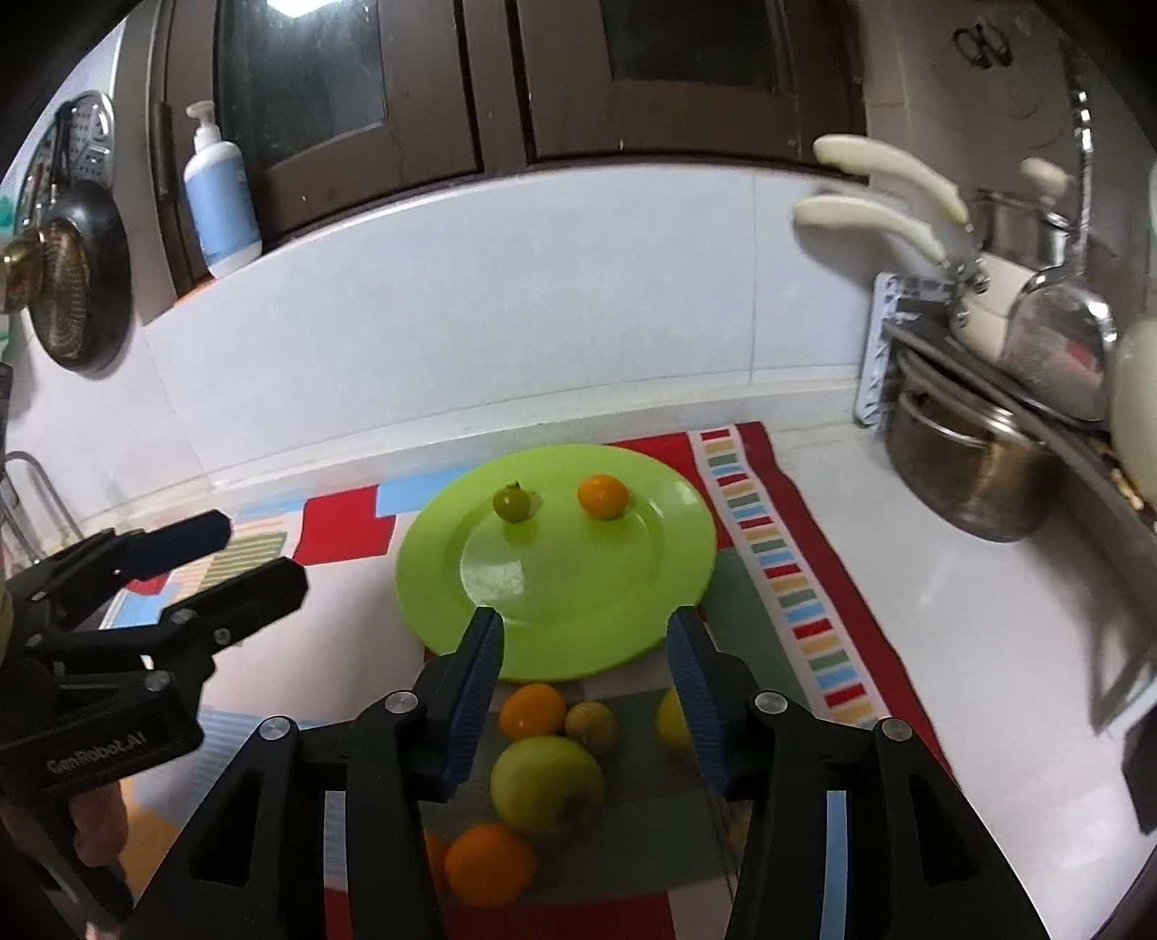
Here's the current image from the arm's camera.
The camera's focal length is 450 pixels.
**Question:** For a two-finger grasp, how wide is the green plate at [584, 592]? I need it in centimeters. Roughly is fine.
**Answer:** 21cm

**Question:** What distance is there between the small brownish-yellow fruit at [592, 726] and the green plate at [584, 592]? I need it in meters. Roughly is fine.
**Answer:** 0.10m

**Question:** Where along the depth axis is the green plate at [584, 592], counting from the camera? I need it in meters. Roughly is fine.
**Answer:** 0.28m

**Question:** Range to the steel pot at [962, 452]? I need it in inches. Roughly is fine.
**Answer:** 10in

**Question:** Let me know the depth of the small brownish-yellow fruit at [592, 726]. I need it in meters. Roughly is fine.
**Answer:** 0.19m

